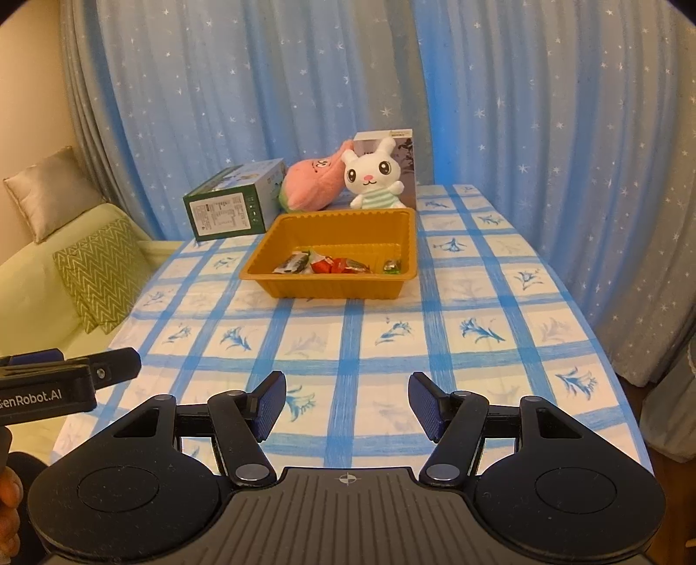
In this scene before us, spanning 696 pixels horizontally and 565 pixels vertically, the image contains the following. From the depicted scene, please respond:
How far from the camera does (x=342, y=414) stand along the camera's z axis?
359mm

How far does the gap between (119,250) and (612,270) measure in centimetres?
196.2

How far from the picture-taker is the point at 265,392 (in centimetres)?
10.1

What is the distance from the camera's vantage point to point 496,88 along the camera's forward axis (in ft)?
2.197

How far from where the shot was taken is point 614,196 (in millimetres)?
724

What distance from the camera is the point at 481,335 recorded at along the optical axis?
1.392ft

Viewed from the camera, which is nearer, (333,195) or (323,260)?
(323,260)

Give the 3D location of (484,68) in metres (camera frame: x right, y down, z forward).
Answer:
(0.372, -0.628, 0.658)

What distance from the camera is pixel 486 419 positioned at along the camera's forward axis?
79mm

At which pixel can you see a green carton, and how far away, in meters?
(231, 207), 0.730 meters

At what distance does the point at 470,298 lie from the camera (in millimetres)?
487

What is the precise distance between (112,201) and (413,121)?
1508 millimetres

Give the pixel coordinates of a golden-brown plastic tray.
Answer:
(405,244)

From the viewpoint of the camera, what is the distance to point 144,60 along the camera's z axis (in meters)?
0.866

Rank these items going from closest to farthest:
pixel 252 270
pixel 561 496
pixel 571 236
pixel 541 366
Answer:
pixel 561 496 → pixel 541 366 → pixel 252 270 → pixel 571 236

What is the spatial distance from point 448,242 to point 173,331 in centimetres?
54.8

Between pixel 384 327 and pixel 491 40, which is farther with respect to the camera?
pixel 491 40

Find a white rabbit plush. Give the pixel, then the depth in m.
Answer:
[374,178], 0.654 m

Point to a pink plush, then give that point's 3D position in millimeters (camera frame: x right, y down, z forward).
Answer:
[311,183], at (-86, -284, 750)

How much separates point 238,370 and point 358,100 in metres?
0.834

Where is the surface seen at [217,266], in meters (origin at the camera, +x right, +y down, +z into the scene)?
(-0.285, -0.075, 0.673)

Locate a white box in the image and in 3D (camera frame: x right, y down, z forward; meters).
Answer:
(400, 148), at (0.121, -0.343, 0.671)
